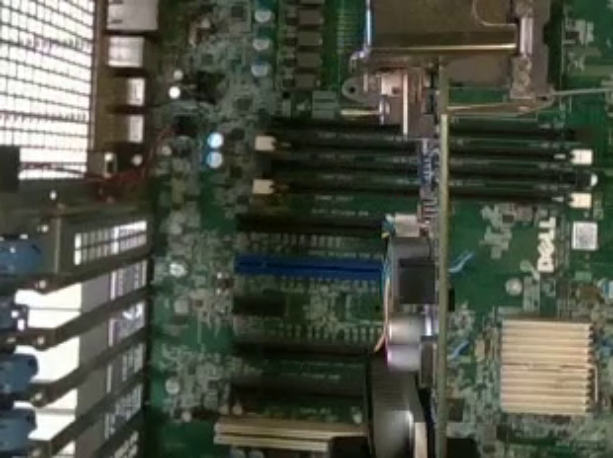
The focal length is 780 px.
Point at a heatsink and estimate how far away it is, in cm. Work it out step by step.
Position in the image: (562, 374)
Edges: (548, 320), (548, 415)
Span in the image = 415 - 320 = 95 px
Actual span ≈ 4.6 cm
Distance = focal length * actual span / span in the image = 780 * 4.6 / 95 = 37.8 cm
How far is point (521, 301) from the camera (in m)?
0.378
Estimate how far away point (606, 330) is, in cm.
37.5
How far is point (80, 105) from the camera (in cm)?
33.3
